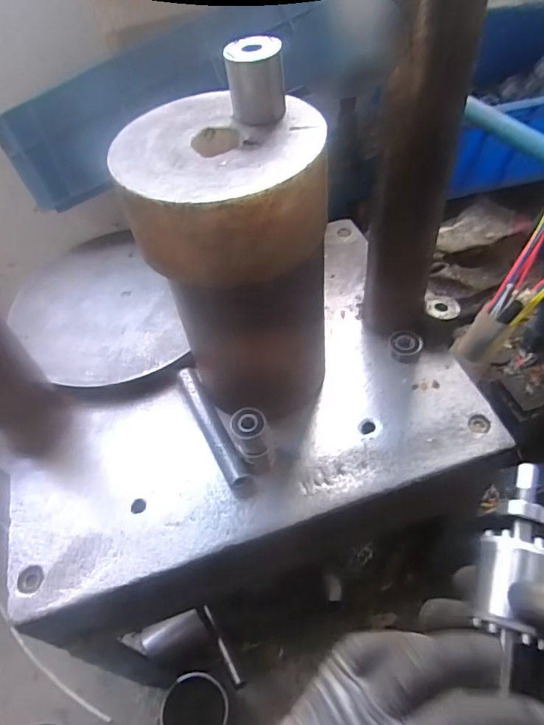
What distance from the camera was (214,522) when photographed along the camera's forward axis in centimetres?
42.0

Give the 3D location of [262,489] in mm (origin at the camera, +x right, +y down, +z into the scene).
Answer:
(-8, 114, 436)

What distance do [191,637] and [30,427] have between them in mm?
410

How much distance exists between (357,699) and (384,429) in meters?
0.268

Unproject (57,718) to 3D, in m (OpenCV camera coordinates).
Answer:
(-0.310, 0.514, 0.702)

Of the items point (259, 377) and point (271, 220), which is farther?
point (259, 377)

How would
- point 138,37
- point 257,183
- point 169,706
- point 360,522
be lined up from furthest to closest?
point 360,522 → point 169,706 → point 138,37 → point 257,183

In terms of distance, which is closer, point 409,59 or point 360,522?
point 409,59

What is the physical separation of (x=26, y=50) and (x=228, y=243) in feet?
2.138

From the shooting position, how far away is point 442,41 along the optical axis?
31.7 centimetres

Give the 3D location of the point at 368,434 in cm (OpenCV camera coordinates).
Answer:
(9.2, 6.8, 46.1)

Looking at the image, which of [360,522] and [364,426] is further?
[360,522]

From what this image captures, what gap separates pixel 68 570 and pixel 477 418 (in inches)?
15.19

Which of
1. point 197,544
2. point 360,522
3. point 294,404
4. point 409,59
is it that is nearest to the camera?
point 409,59

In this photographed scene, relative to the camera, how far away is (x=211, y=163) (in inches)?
12.21

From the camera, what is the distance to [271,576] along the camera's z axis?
0.745 metres

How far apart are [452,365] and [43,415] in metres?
0.411

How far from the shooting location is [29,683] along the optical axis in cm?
72.4

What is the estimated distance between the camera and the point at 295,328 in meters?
0.416

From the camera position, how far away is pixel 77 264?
62.0 cm

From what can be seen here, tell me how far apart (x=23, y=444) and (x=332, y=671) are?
365 mm

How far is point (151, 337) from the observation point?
1.744 feet

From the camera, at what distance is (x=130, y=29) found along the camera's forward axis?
0.559 meters
